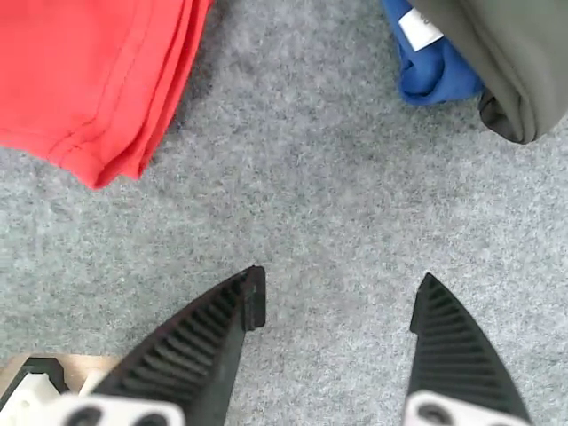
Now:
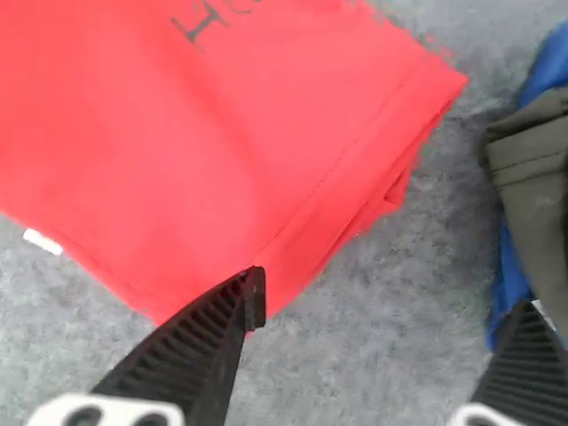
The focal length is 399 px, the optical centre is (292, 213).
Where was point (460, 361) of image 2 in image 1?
[385, 130]
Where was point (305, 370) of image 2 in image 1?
[229, 181]
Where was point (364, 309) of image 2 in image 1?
[264, 102]
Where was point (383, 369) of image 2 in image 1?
[308, 160]
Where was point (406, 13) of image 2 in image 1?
out of view
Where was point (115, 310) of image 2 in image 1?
[20, 169]
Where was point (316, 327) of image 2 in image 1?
[222, 134]
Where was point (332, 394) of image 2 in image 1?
[265, 199]
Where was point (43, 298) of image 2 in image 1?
out of view
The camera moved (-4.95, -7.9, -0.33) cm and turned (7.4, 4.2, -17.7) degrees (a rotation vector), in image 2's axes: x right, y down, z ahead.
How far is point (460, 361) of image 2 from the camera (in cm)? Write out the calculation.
Same point in image 1: (385, 130)
Lens distortion: small
Corrected for the turn = (385, 130) rotated by (-7.4, -4.2, 17.7) degrees = (366, 209)
Shift in y = 209 - 361 = -152 px
Pixels from centre = 209 - 213 = -4 px
Depth = (focal length * move down - pixels from centre * move ahead) / shift = (399 * (-7.9) - (-4) * (-0.33)) / (-152) = (-3152.1 - 1.32) / (-152) = -3153.42 / (-152) = 20.7 cm
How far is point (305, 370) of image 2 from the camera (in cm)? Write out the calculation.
Same point in image 1: (229, 181)
Lens distortion: small
Corrected for the turn = (229, 181) rotated by (-7.4, -4.2, 17.7) degrees = (204, 209)
Shift in y = 209 - 370 = -161 px
Pixels from centre = 209 - 213 = -4 px
Depth = (focal length * move down - pixels from centre * move ahead) / shift = (399 * (-7.9) - (-4) * (-0.33)) / (-161) = (-3152.1 - 1.32) / (-161) = -3153.42 / (-161) = 19.6 cm
